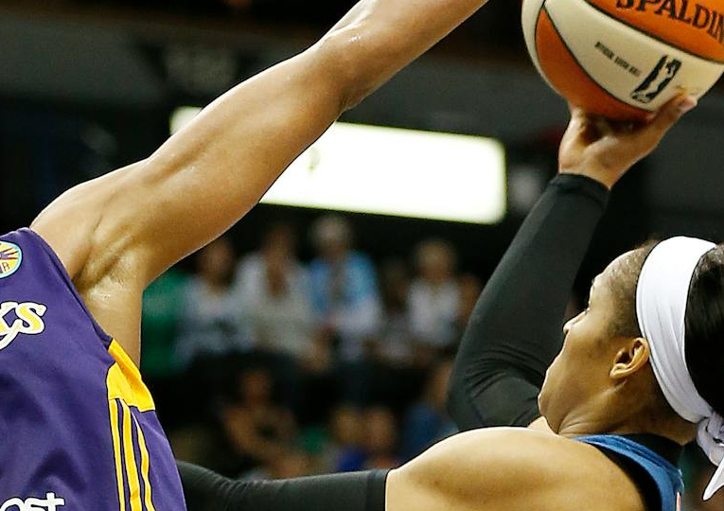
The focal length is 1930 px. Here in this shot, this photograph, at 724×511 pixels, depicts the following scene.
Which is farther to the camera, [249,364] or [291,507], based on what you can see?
[249,364]

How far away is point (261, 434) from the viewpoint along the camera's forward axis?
9.94 m

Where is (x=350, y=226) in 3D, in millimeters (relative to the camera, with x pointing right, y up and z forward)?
(-72, 183, 12183)

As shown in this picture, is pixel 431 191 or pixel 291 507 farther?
pixel 431 191

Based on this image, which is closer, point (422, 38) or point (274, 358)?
point (422, 38)

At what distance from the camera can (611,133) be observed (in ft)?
10.9

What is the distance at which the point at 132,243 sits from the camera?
2.57 m

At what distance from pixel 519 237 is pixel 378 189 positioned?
8976mm

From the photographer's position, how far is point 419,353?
11.1 meters

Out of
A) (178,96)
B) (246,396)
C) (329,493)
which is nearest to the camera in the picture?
(329,493)

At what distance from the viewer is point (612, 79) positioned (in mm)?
3278

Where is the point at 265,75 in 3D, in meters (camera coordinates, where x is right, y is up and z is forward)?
(-0.13, 0.25, 2.66)

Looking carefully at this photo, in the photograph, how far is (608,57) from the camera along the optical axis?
10.8 feet

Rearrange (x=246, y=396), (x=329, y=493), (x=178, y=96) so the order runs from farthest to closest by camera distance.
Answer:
1. (x=178, y=96)
2. (x=246, y=396)
3. (x=329, y=493)

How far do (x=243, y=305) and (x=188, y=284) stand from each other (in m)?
0.33

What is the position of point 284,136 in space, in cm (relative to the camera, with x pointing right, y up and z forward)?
(-11, 16, 262)

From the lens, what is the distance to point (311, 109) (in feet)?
8.68

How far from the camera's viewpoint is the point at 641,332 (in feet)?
8.79

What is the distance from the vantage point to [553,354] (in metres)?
3.17

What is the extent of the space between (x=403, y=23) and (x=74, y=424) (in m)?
0.75

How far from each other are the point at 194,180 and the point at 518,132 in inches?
428

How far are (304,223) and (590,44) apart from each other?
8.84m

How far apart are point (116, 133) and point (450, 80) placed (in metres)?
2.61
